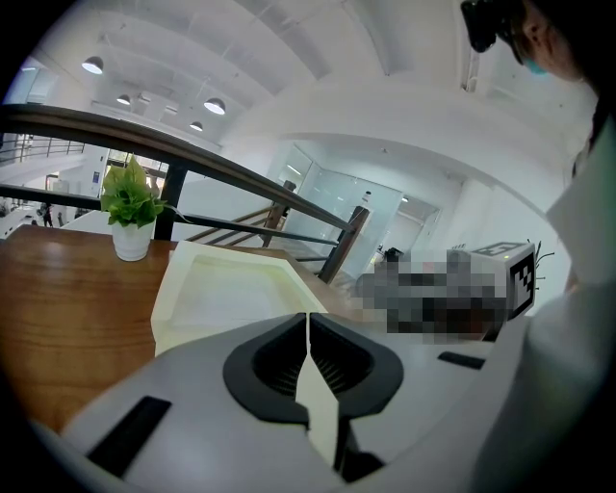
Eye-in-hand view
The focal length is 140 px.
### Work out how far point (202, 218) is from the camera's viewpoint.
approx. 45.9 centimeters

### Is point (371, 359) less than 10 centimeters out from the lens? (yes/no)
yes

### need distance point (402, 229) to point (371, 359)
approx. 455.3 centimeters

